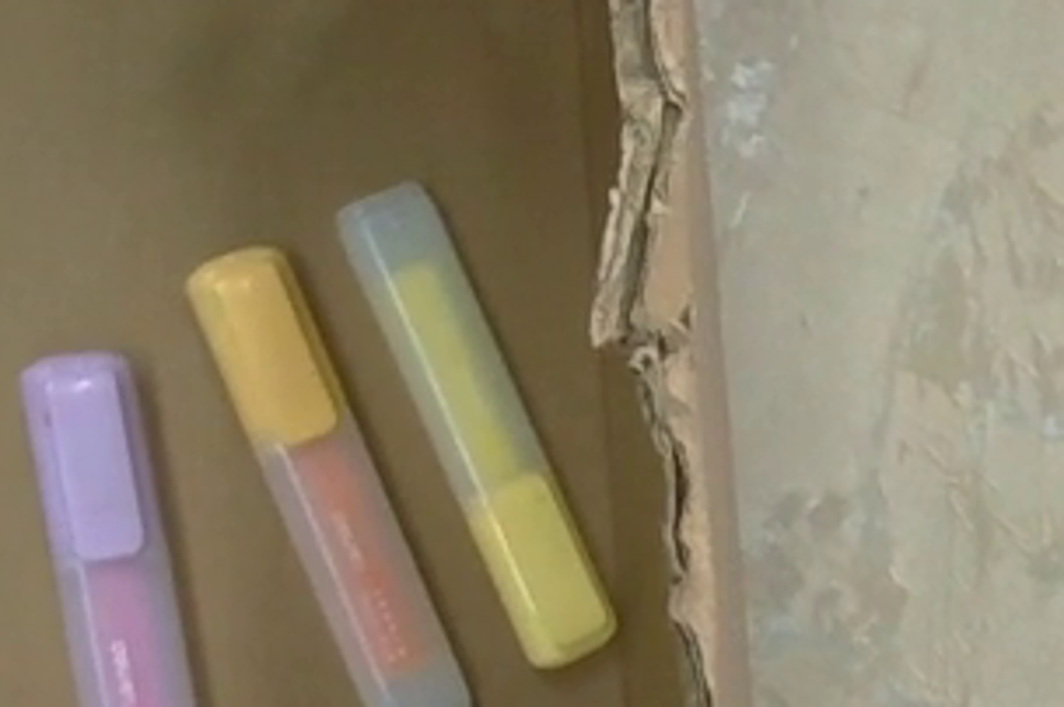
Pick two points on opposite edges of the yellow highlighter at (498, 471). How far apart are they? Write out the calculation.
Actual size ≈ 11.8 cm
Endpoints: (377, 196), (581, 657)
Apparent size = √((581 - 377)² + (657 - 196)²) = 504 px
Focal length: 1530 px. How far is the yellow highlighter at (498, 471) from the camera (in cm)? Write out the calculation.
Depth = focal length × actual size / apparent size = 1530 × 11.8 / 504 = 35.8 cm
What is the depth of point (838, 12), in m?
0.43
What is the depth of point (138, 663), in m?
0.33
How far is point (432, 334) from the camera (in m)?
0.36
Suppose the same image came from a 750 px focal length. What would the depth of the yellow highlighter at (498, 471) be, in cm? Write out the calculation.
Depth = focal length × actual size / apparent size = 750 × 11.8 / 504 = 17.6 cm
